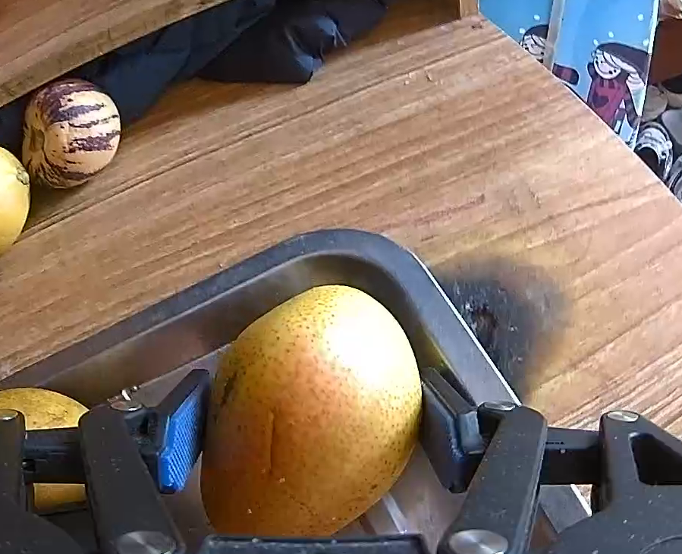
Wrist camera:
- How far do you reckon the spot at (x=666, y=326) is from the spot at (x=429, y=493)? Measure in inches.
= 3.8
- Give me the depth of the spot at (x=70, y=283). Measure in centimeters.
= 22.8
